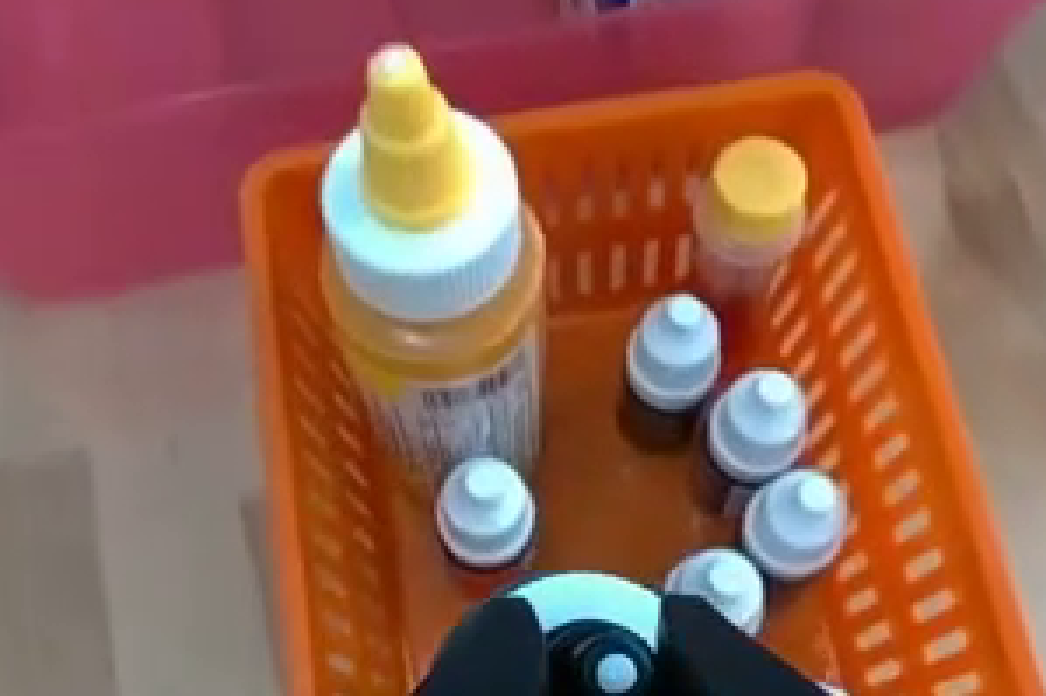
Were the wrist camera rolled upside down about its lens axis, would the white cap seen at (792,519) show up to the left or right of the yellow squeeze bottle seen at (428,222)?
left
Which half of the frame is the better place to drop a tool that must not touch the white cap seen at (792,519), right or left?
left
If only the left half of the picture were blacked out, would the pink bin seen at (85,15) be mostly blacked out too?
yes
